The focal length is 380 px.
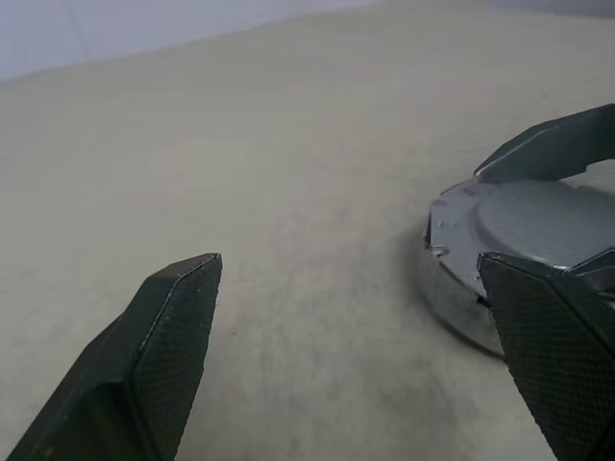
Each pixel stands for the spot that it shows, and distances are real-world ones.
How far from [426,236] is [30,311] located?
17.9 centimetres

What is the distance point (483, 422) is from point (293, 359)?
0.068m

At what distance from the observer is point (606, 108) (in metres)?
0.156

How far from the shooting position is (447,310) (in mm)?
146

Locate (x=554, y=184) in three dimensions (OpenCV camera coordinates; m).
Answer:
(0.108, -0.021, 0.164)

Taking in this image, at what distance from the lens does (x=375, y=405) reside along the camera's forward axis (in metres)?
0.130

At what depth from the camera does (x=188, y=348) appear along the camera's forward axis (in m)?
0.077

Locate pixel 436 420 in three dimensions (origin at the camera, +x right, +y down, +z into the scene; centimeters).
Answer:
(4.3, 6.2, 12.5)

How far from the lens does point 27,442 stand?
52 mm

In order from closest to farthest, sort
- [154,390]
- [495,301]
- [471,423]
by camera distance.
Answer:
[154,390], [495,301], [471,423]

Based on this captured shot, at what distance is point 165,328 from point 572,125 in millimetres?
178

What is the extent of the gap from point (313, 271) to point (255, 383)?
0.199 feet

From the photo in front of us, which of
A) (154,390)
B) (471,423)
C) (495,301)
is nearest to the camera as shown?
(154,390)

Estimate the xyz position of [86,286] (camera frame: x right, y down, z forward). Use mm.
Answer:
(-107, 26, 181)

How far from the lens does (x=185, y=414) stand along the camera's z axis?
7.6 cm

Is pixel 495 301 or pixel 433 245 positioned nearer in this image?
pixel 495 301

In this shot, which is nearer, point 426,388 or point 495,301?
point 495,301

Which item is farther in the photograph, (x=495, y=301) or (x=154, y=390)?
(x=495, y=301)

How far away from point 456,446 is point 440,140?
0.206 meters

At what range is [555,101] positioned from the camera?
30.5 centimetres

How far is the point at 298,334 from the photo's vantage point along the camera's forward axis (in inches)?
6.08

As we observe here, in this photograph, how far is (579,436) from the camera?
0.065m

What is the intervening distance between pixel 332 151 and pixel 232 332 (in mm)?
158
